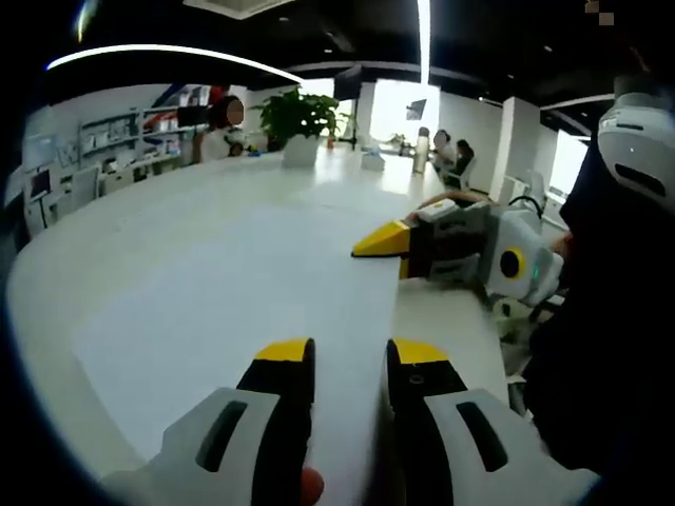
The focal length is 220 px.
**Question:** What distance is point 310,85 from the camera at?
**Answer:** It's 4660 millimetres away.

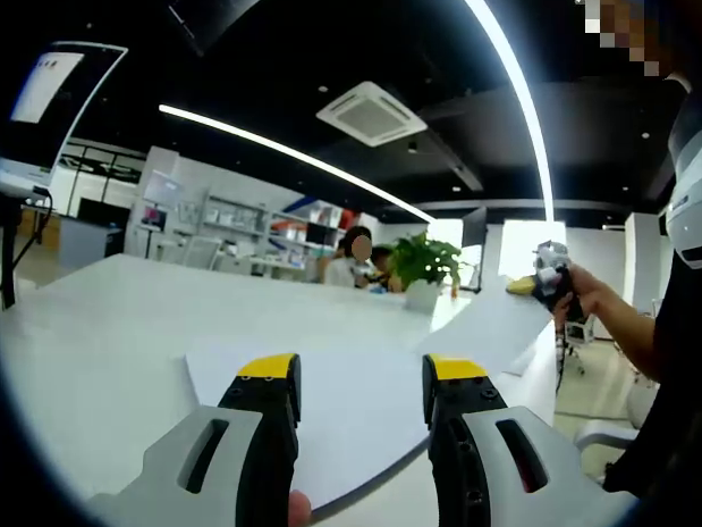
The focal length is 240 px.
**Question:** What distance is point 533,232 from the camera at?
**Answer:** It's 4412 millimetres away.

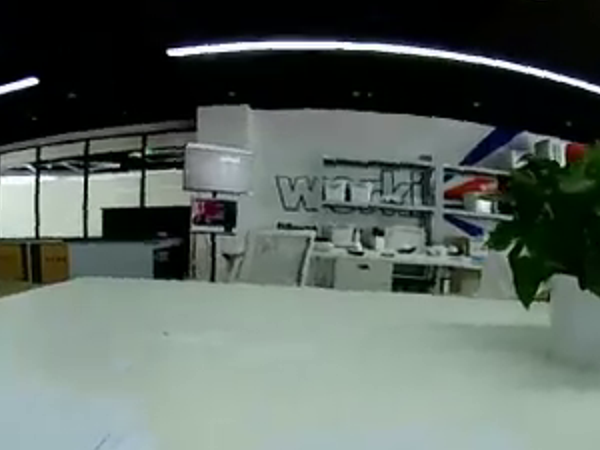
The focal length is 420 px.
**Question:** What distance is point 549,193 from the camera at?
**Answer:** It's 538 millimetres away.

